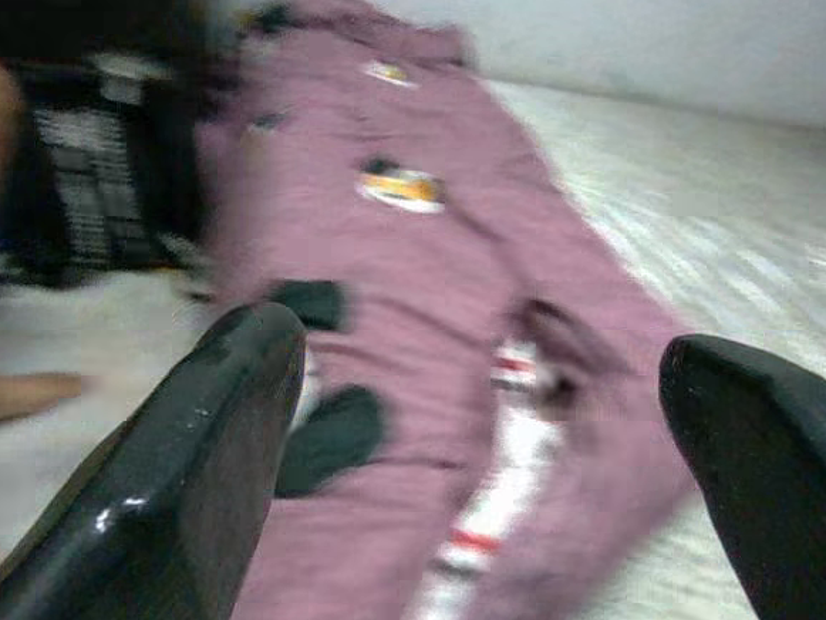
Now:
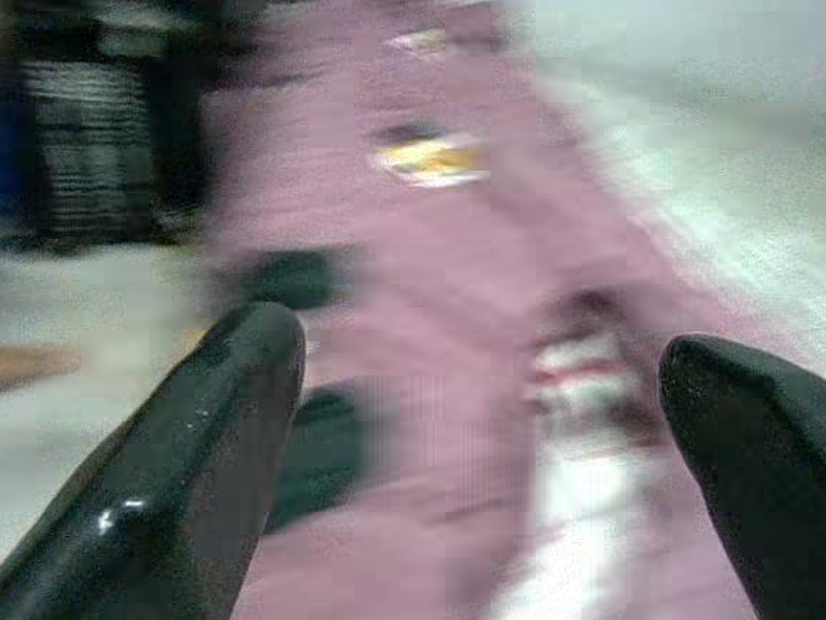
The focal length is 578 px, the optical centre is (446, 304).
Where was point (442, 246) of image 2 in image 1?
[424, 266]
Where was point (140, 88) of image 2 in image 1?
[132, 128]
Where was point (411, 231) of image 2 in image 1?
[397, 254]
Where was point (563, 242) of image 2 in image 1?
[525, 255]
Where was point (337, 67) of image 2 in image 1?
[317, 102]
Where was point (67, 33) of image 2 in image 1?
[64, 82]
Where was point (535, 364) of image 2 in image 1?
[504, 359]
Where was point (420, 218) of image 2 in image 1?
[403, 242]
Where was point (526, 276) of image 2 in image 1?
[495, 287]
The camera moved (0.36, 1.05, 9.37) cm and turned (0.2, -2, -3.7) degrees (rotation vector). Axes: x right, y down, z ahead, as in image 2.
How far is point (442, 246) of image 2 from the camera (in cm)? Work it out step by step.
Same point in image 1: (424, 266)
Lens distortion: small
Corrected for the turn = (424, 266) rotated by (-0.2, 2, 3.7) degrees = (447, 267)
Disparity in y = 267 - 246 = 21 px
Pixels from centre = 267 - 304 = -37 px
Depth = (focal length × move down - pixels from centre × move ahead) / disparity = (578 × 1.05 - (-37) × 9.37) / 21 = (606.9 - (-346.69)) / 21 = 953.59 / 21 = 45.4 cm
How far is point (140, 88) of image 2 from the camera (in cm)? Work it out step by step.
Same point in image 1: (132, 128)
Lens distortion: small
Corrected for the turn = (132, 128) rotated by (-0.2, 2, 3.7) degrees = (170, 114)
Disparity in x = 170 - 140 = 30 px
Pixels from centre = 170 - 446 = -276 px
Depth = (focal length × move right - pixels from centre × move ahead) / disparity = (578 × 0.36 - (-276) × 9.37) / 30 = (208.08 - (-2586.12)) / 30 = 2794.2 / 30 = 93.1 cm
